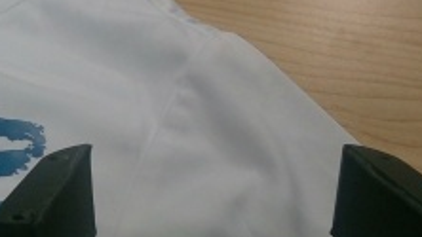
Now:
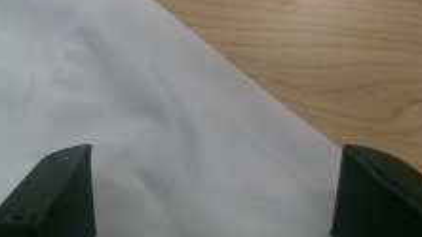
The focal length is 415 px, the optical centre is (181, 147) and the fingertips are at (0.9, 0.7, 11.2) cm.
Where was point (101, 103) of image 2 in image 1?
[211, 151]
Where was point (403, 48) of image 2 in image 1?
out of view
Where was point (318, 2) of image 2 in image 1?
[405, 54]
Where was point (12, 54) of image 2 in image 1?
[122, 93]
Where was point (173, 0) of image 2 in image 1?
[265, 45]
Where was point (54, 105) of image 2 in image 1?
[165, 149]
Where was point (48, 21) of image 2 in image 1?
[156, 64]
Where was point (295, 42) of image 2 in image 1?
[383, 94]
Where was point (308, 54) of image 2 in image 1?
[396, 106]
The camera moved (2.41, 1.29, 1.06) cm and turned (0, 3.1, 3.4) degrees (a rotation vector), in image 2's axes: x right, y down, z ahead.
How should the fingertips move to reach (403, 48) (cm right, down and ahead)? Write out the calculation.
Same point in image 1: out of view, so can't triangulate
Depth ≈ 13.8 cm
Right of the camera = (x - centre x) · depth / focal length = (403 - 181) · 13.8 / 415 = 7.4 cm
Down from the camera = (y - centre y) · depth / focal length = (48 - 147) · 13.8 / 415 = -3.3 cm
From the fingertips = (right, down, depth) - fingertips = (7.4, -3.3, 13.8) - (0.9, 0.7, 11.2) = (6.5, -4.0, 2.6) cm
If I closed now, would that point be between the fingertips? no
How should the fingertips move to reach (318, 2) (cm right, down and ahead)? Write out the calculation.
Same point in image 1: (405, 54)
Lens distortion: small
With the camera's turn undone = (405, 54) rotated by (0, -3.1, -3.4) degrees = (371, 44)
Disparity in x = 371 - 318 = 53 px
Pixels from centre = 371 - 181 = 190 px
Depth = (focal length · move right - pixels from centre · move ahead) / disparity = (415 · 2.41 - 190 · 1.06) / 53 = (1000.15 - 201.4) / 53 = 798.75 / 53 = 15.1 cm
Right of the camera = (x - centre x) · depth / focal length = (318 - 181) · 15.1 / 415 = 5.0 cm
Down from the camera = (y - centre y) · depth / focal length = (2 - 147) · 15.1 / 415 = -5.3 cm
From the fingertips = (right, down, depth) - fingertips = (5.0, -5.3, 15.1) - (0.9, 0.7, 11.2) = (4.1, -6.0, 3.9) cm
If I closed now, would that point be between the fingertips? no
